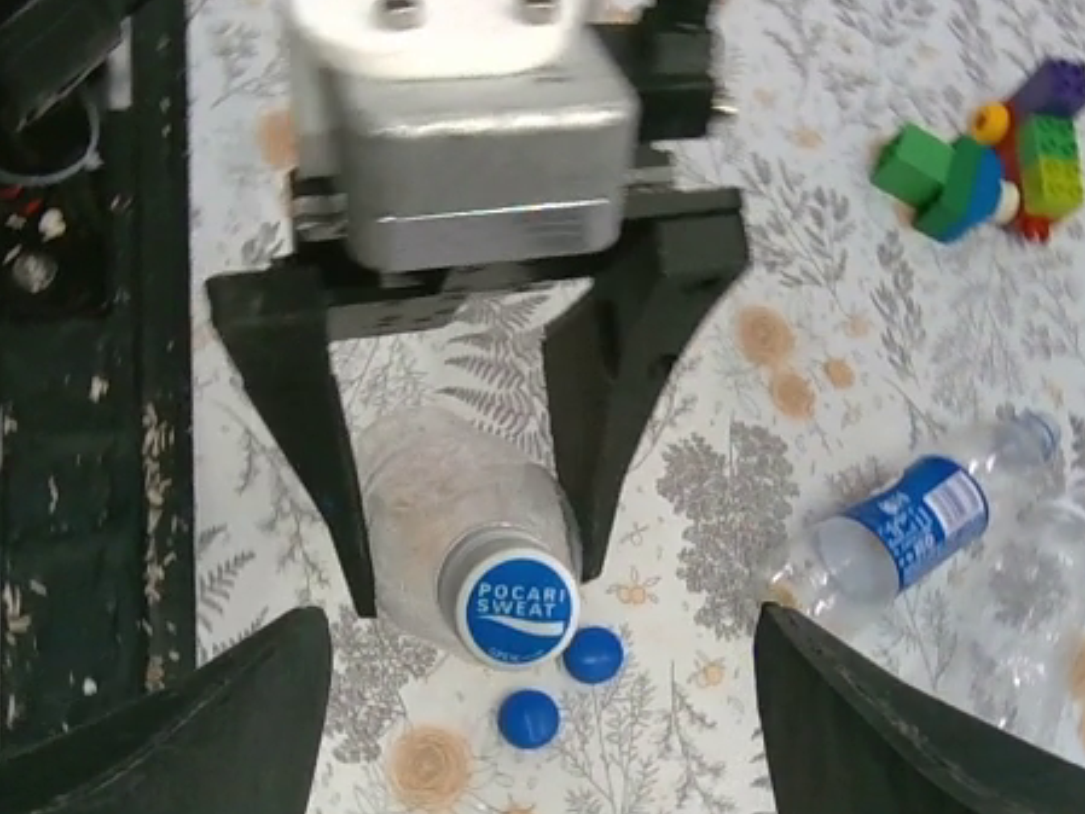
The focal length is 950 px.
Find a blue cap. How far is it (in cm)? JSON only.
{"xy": [528, 716], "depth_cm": 48.2}
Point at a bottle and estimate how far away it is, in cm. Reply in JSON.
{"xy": [472, 539], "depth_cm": 23.0}
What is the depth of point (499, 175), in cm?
13.2
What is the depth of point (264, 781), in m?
0.11
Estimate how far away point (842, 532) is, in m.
0.53
